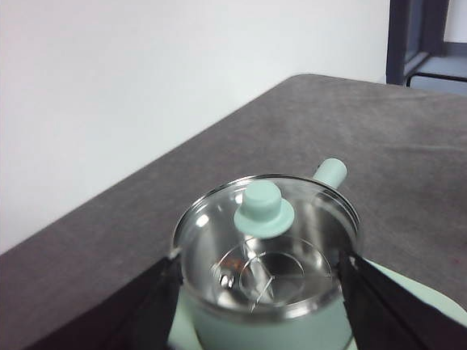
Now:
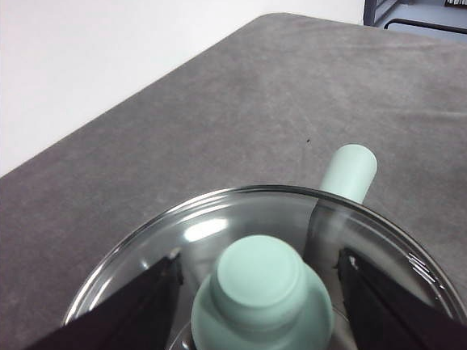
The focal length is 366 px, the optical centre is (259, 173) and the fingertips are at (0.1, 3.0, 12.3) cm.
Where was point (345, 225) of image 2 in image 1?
[317, 195]
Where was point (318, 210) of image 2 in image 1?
[303, 188]
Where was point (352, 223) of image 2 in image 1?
[321, 194]
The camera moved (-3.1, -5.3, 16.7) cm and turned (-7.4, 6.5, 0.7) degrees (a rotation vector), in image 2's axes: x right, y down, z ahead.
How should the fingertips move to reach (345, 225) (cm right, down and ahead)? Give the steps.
In image 1: (317, 195)
Lens distortion: small
Corrected for the turn = (317, 195) rotated by (7.4, -6.5, -0.7) degrees = (275, 147)
Parallax in y = 147 - 225 = -78 px
Pixels from centre = 147 - 173 = -26 px
Depth = (focal length * move down - pixels from centre * move ahead) / parallax = (366 * (-5.3) - (-26) * 16.7) / (-78) = (-1939.8 - (-434.2)) / (-78) = -1505.6 / (-78) = 19.3 cm
Right of the camera = (x - centre x) * depth / focal length = (345 - 259) * 19.3 / 366 = 4.5 cm
Down from the camera = (y - centre y) * depth / focal length = (225 - 173) * 19.3 / 366 = 2.7 cm
Offset = (right, down, depth) - fingertips = (4.5, 2.7, 19.3) - (0.1, 3.0, 12.3) = (4.4, -0.3, 7.0) cm
Between the fingers? no
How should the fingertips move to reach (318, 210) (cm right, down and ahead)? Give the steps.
In image 1: (303, 188)
Lens distortion: small
Corrected for the turn = (303, 188) rotated by (7.4, -6.5, -0.7) degrees = (261, 140)
Parallax in y = 140 - 210 = -70 px
Pixels from centre = 140 - 173 = -33 px
Depth = (focal length * move down - pixels from centre * move ahead) / parallax = (366 * (-5.3) - (-33) * 16.7) / (-70) = (-1939.8 - (-551.1)) / (-70) = -1388.7 / (-70) = 19.8 cm
Right of the camera = (x - centre x) * depth / focal length = (318 - 259) * 19.8 / 366 = 3.2 cm
Down from the camera = (y - centre y) * depth / focal length = (210 - 173) * 19.8 / 366 = 2.0 cm
Offset = (right, down, depth) - fingertips = (3.2, 2.0, 19.8) - (0.1, 3.0, 12.3) = (3.1, -1.0, 7.5) cm
Between the fingers? no
